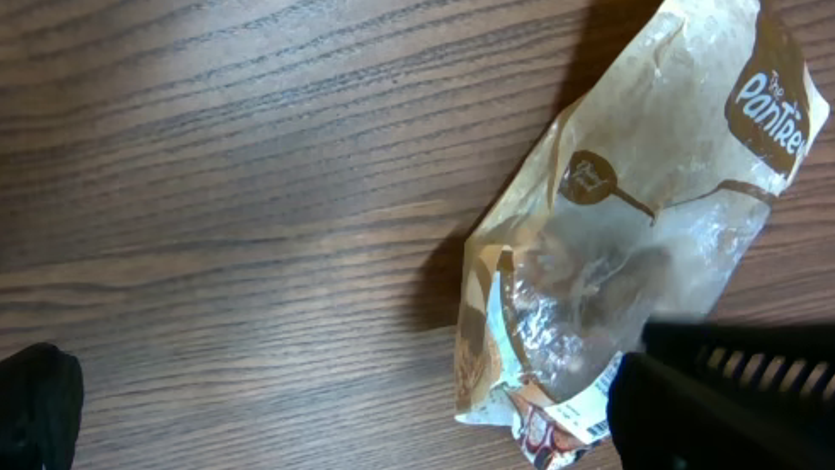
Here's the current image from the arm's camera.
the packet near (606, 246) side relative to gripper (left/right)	Right
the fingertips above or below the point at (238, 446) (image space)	Above
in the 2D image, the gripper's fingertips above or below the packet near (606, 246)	Below
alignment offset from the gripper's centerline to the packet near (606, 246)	10.9 cm to the right, then 5.0 cm down
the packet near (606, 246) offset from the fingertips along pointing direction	11.9 cm
